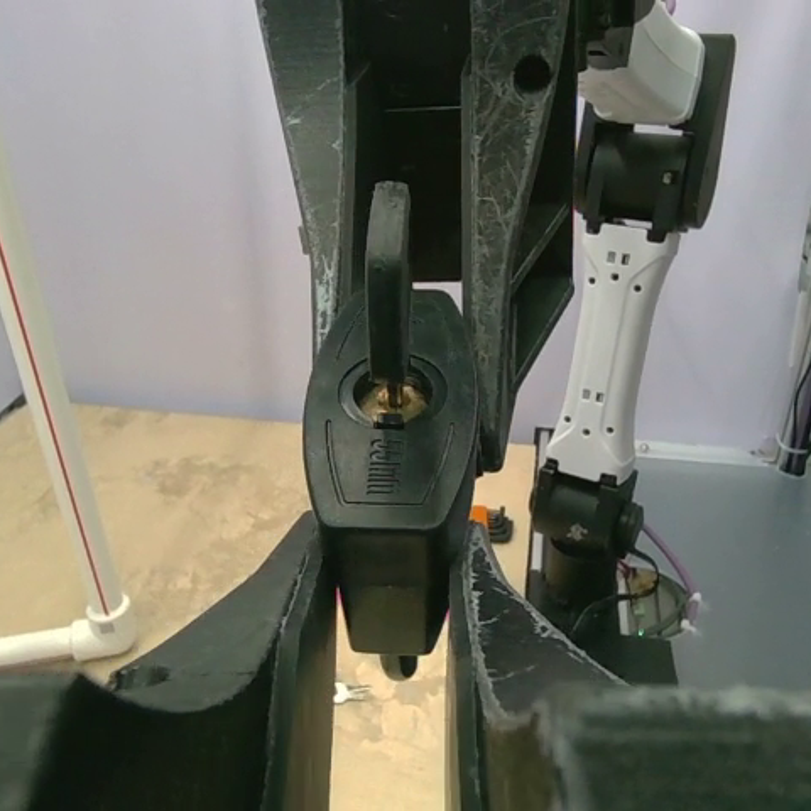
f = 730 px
Q: how far are the fingertips from the black lock?
Distance is 4.0cm.
